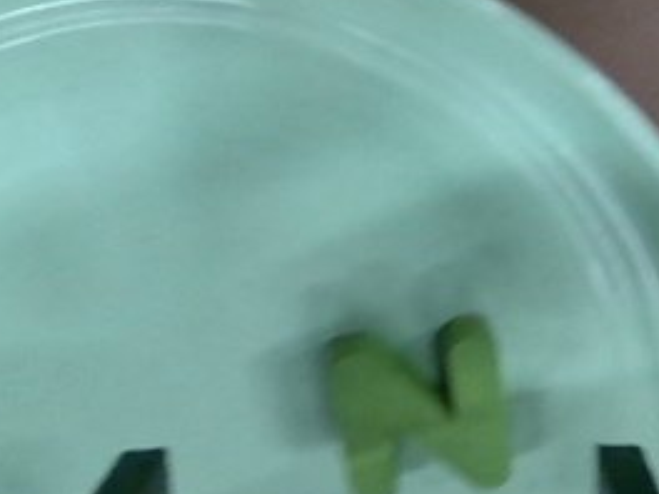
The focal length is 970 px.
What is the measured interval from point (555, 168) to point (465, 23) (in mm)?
32

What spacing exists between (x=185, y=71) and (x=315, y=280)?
0.042m

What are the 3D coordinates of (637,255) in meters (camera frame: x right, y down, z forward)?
(0.050, 0.001, 0.154)

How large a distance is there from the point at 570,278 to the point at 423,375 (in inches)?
1.25

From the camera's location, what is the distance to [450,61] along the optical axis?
14.4cm

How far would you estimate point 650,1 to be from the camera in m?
0.149

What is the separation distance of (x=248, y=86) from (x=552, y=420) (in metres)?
0.080

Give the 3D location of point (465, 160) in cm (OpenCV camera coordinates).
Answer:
(2.2, -1.4, 15.7)

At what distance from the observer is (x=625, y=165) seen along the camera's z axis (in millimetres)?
138

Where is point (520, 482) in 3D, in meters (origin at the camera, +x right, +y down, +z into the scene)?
(0.036, 0.043, 0.182)

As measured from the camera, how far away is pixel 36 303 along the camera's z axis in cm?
17.6

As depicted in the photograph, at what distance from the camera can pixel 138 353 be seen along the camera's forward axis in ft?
0.585

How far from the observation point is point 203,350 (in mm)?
177

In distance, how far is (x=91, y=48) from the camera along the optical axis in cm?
15.5

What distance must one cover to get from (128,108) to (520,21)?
6.8 cm

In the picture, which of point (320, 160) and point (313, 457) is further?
point (313, 457)

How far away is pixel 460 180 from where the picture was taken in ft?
0.520

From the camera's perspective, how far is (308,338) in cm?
17.4

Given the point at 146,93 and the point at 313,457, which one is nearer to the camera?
the point at 146,93
